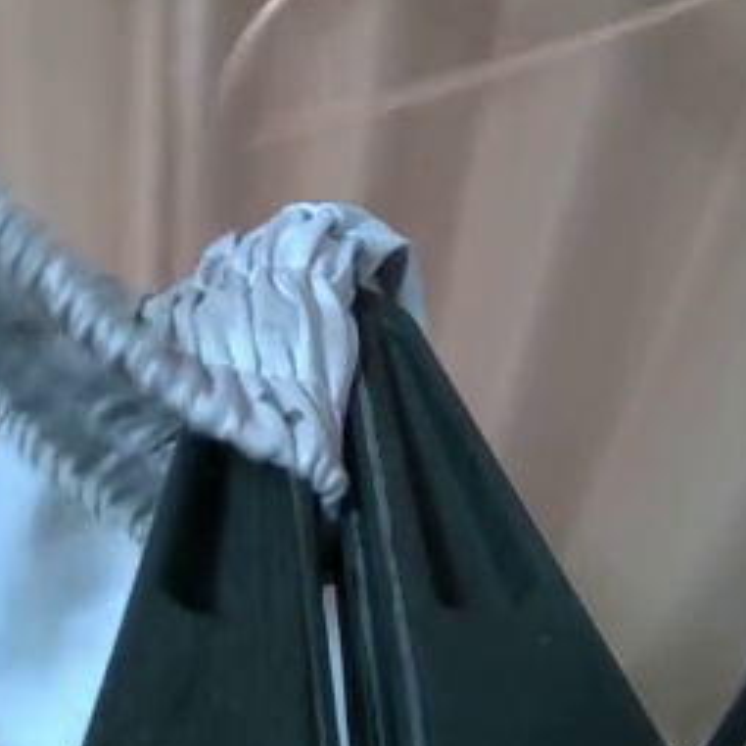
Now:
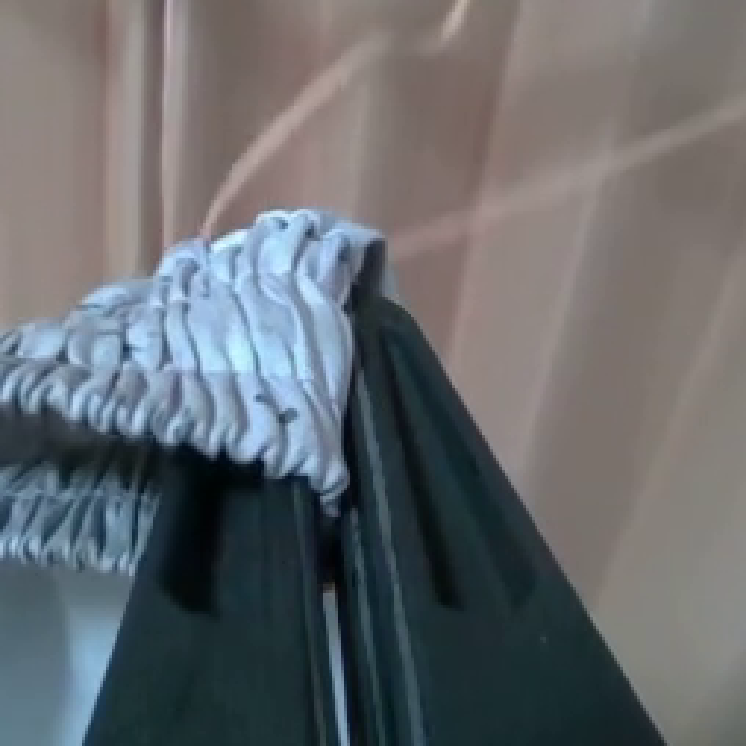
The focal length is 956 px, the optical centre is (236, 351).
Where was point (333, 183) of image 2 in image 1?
[345, 87]
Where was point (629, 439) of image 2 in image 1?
[623, 327]
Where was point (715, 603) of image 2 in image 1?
[702, 484]
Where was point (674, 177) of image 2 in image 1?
[664, 74]
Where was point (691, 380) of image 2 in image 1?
[680, 269]
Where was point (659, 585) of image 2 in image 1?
[650, 468]
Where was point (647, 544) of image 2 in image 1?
[639, 429]
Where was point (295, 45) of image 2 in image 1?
out of view
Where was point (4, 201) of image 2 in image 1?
[34, 112]
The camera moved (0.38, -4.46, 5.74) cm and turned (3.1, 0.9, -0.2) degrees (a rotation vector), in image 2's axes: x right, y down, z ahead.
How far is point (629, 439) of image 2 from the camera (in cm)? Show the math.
In image 1: (623, 327)
Lens distortion: small
Corrected for the turn = (623, 327) rotated by (-3.1, -0.9, 0.2) degrees = (606, 380)
Shift in y = 380 - 439 = -59 px
Pixels from centre = 380 - 351 = 29 px
Depth = (focal length * move down - pixels from centre * move ahead) / shift = (956 * (-4.46) - 29 * 5.74) / (-59) = (-4263.76 - 166.46) / (-59) = -4430.22 / (-59) = 75.1 cm
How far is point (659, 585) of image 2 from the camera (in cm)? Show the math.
In image 1: (650, 468)
Lens distortion: small
Corrected for the turn = (650, 468) rotated by (-3.1, -0.9, 0.2) degrees = (635, 521)
Shift in y = 521 - 585 = -64 px
Pixels from centre = 521 - 351 = 170 px
Depth = (focal length * move down - pixels from centre * move ahead) / shift = (956 * (-4.46) - 170 * 5.74) / (-64) = (-4263.76 - 975.8) / (-64) = -5239.56 / (-64) = 81.9 cm
